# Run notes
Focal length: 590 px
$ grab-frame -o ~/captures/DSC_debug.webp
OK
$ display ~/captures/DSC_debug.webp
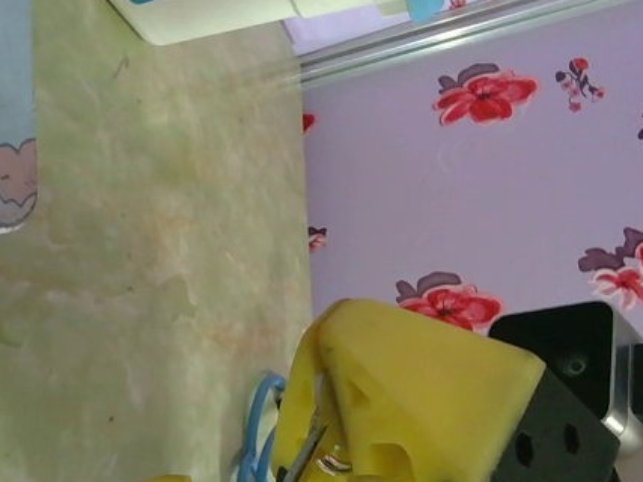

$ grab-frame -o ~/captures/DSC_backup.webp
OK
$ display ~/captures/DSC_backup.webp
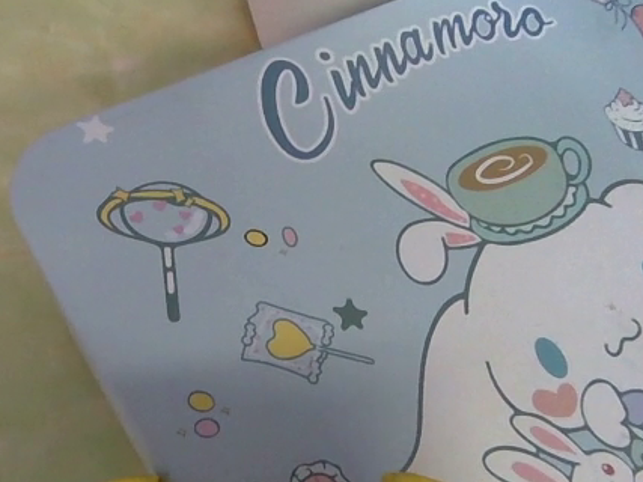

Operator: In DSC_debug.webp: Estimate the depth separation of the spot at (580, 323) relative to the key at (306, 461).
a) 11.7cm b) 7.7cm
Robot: b
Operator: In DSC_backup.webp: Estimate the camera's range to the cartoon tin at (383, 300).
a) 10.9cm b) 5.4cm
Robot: a
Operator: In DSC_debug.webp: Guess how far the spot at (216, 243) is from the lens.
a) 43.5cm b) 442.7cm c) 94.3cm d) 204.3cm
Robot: a
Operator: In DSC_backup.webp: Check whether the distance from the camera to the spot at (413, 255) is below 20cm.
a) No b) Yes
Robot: b
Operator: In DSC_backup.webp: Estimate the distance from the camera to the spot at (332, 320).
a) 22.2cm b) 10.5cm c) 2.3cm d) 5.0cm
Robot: b
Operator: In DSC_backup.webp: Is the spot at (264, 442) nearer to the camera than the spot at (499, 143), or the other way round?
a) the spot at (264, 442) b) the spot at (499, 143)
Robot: a
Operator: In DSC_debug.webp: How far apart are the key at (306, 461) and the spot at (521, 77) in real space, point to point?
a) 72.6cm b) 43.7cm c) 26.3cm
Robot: a
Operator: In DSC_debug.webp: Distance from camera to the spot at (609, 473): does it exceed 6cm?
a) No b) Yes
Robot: b
